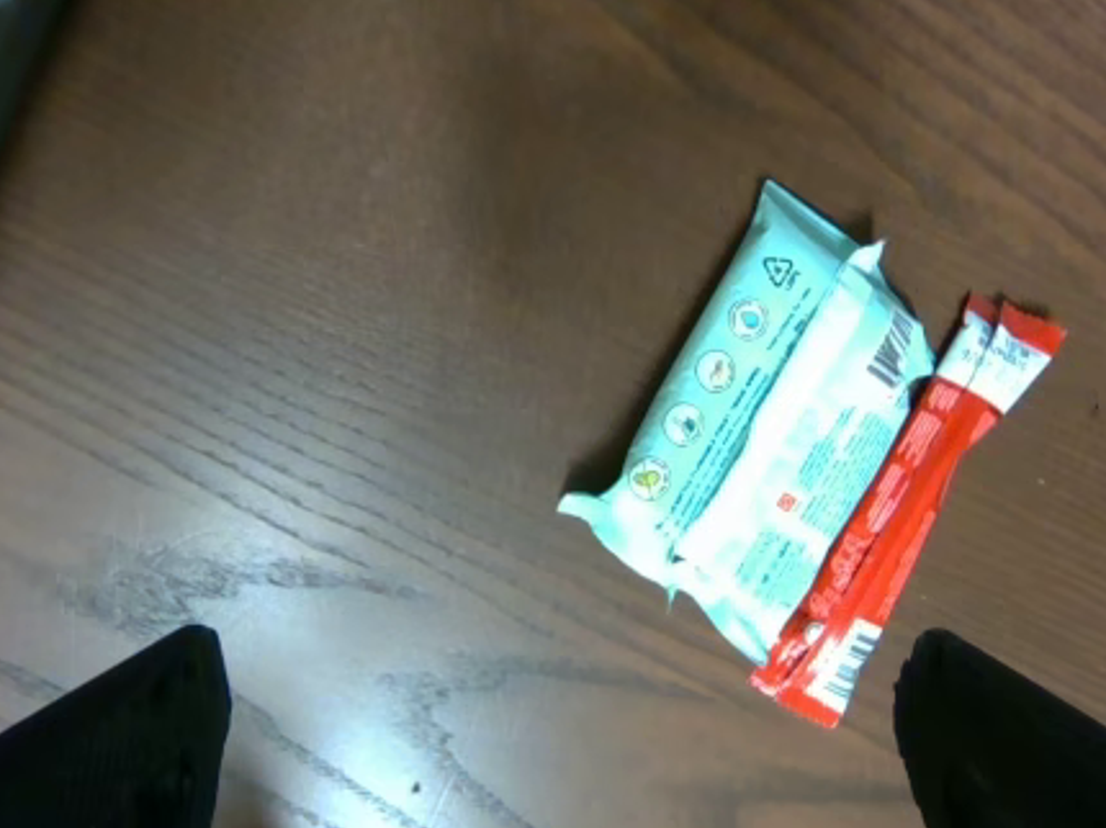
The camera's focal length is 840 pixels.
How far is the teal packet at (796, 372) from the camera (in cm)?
26.4
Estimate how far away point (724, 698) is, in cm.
28.7
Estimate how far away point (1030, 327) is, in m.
0.281
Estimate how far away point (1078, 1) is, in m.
0.277
